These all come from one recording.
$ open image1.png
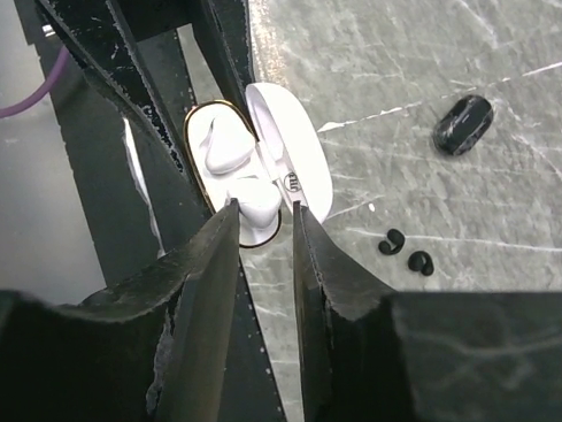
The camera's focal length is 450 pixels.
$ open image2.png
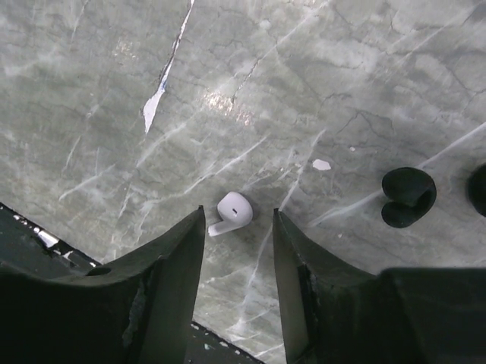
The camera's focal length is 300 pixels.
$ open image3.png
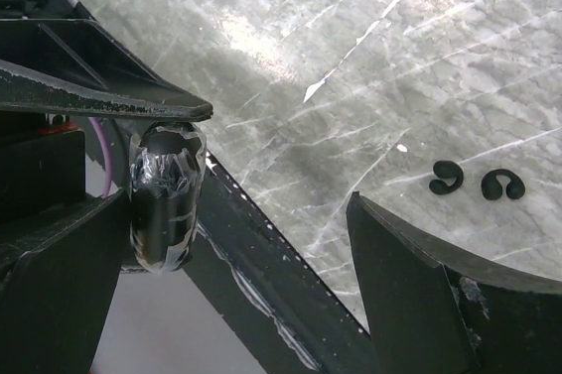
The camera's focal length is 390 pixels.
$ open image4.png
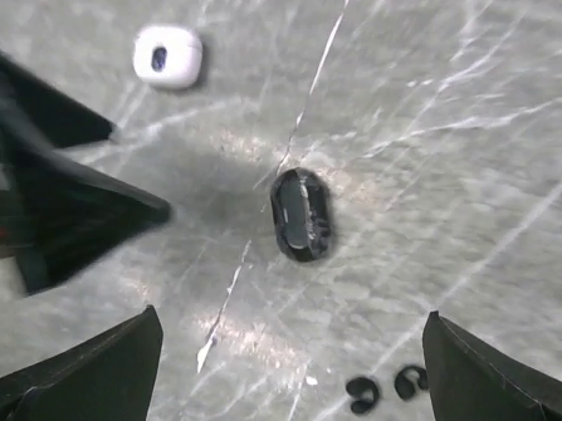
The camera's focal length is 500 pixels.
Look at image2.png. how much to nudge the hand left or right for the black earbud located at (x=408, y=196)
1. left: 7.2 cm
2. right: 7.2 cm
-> 2
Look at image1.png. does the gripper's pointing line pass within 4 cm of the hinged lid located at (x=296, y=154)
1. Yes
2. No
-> 1
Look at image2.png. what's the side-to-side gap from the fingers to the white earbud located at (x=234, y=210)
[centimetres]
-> Left: 0.2 cm.
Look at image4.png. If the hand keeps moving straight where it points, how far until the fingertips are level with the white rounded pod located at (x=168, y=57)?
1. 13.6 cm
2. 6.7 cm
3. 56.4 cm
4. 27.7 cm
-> 4
